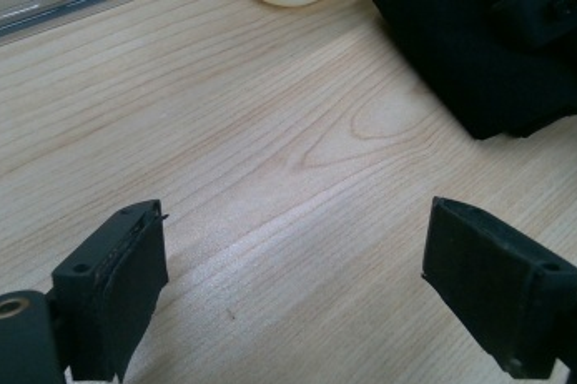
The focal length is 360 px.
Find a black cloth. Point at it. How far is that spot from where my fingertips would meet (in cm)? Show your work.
Where the fingertips would meet: pixel (288, 223), depth ≈ 11.4 cm
Black cloth: pixel (507, 87), depth ≈ 15.2 cm
Forward = object depth − fingertip depth = 15.2 − 11.4 = 3.8 cm
Right of the fingertips ≈ 9.7 cm
Down from the fingertips ≈ -5.5 cm
Distance = √(forward² + right² + down²) = √(3.8² + 9.7² + (-5.5)²) = 11.8 cm
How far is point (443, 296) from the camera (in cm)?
8.9
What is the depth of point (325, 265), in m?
0.12
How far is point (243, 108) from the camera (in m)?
0.15
